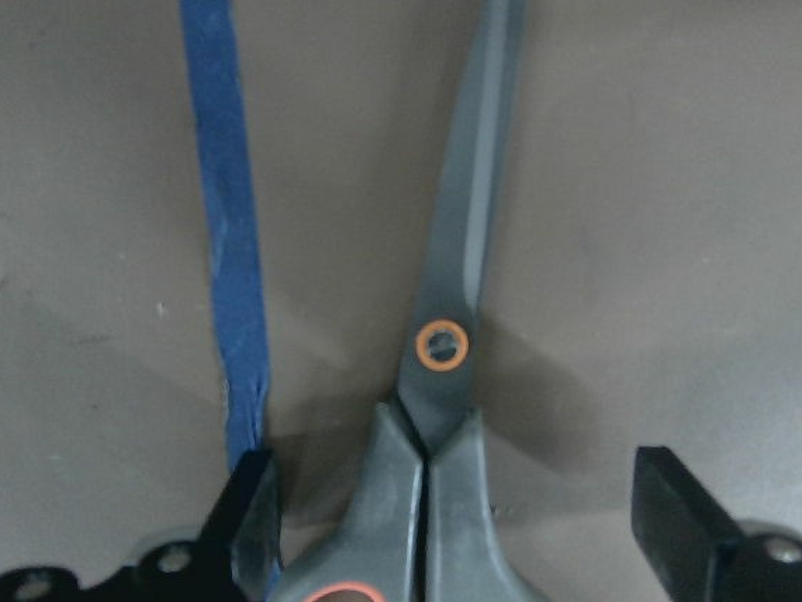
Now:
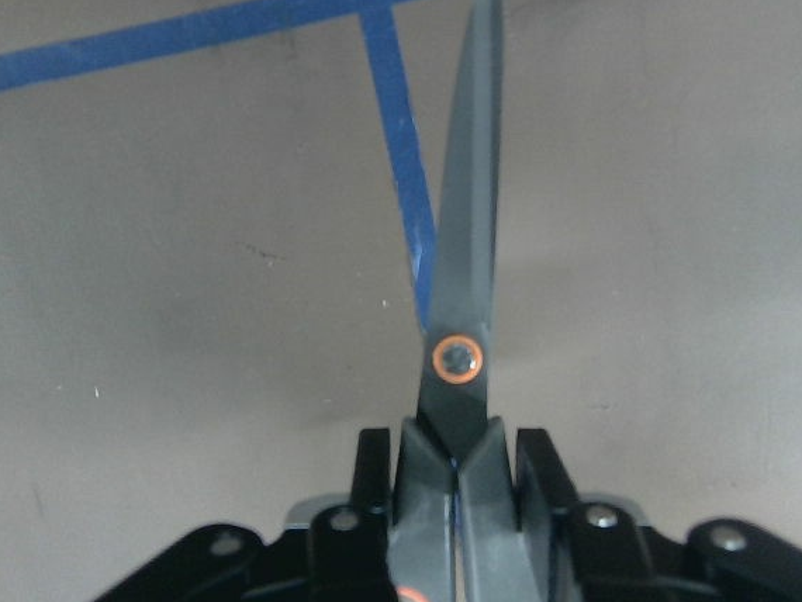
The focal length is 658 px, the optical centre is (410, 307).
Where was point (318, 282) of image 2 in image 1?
[54, 261]
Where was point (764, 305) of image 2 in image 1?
[736, 377]
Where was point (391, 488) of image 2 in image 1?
on the gripper
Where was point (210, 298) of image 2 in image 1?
out of view
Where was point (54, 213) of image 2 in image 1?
out of view
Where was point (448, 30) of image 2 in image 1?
out of view
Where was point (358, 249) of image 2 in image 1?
[124, 216]
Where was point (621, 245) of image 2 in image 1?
[538, 261]
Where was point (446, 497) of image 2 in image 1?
moved
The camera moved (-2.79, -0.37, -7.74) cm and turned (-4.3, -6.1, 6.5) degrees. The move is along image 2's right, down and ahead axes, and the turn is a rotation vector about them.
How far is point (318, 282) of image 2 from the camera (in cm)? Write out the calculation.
In image 1: (54, 261)
Lens distortion: small
With the camera's turn undone = (54, 261) rotated by (4.3, 6.1, -6.5) degrees = (133, 250)
Shift in x = 133 - 318 = -185 px
Pixels from centre = 133 - 410 = -277 px
Depth = (focal length * move right - pixels from centre * move ahead) / shift = (658 * (-2.79) - (-277) * (-7.74)) / (-185) = (-1835.82 - 2143.98) / (-185) = -3979.8 / (-185) = 21.5 cm
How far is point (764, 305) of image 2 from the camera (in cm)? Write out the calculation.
In image 1: (736, 377)
Lens distortion: small
With the camera's turn undone = (736, 377) rotated by (4.3, 6.1, -6.5) degrees = (831, 287)
Shift in x = 831 - 764 = 67 px
Pixels from centre = 831 - 410 = 421 px
Depth = (focal length * move right - pixels from centre * move ahead) / shift = (658 * (-2.79) - 421 * (-7.74)) / 67 = (-1835.82 - (-3258.54)) / 67 = 1422.72 / 67 = 21.2 cm
